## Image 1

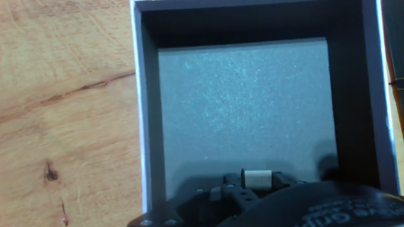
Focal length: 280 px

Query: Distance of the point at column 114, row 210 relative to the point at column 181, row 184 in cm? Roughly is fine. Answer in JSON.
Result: {"value_cm": 6}
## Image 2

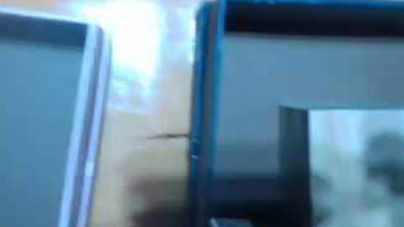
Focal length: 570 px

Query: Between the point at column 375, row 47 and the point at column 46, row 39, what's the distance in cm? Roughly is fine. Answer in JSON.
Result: {"value_cm": 19}
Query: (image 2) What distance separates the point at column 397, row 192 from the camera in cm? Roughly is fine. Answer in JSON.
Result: {"value_cm": 28}
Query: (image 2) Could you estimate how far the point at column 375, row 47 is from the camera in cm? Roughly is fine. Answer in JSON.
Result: {"value_cm": 34}
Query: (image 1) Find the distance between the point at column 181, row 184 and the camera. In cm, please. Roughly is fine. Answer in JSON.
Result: {"value_cm": 23}
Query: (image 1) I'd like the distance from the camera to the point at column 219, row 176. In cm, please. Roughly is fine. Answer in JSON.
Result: {"value_cm": 23}
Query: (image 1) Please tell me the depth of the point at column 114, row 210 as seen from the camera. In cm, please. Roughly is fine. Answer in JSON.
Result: {"value_cm": 24}
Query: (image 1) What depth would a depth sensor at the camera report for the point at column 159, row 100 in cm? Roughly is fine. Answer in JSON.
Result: {"value_cm": 23}
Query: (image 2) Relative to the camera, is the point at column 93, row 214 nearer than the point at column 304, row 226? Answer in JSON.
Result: {"value": false}
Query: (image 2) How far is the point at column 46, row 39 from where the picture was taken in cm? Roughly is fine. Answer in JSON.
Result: {"value_cm": 32}
